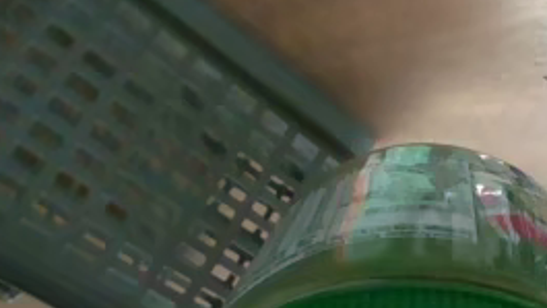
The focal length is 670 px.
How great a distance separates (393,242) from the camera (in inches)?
3.29

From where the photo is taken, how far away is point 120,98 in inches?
22.58

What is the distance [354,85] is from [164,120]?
0.16 metres

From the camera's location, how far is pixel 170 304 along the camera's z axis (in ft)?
1.88

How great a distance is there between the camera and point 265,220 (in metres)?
0.61

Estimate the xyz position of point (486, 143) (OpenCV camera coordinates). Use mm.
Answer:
(163, -8, 496)

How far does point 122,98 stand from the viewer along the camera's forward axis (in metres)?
0.57

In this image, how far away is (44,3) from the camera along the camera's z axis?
55.7cm

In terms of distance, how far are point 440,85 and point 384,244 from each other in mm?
392

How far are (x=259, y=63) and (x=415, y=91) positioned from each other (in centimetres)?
17.3

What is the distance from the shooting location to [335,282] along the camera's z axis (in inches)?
3.13

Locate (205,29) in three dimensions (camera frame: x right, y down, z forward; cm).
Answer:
(-5.5, -10.7, 60.5)

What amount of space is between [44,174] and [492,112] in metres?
0.34

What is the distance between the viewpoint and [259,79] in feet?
2.04

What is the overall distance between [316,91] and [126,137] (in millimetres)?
173

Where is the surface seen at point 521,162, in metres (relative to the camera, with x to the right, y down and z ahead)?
(0.189, 0.006, 0.489)

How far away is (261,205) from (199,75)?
12.5 cm

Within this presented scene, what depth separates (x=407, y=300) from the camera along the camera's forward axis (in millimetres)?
73
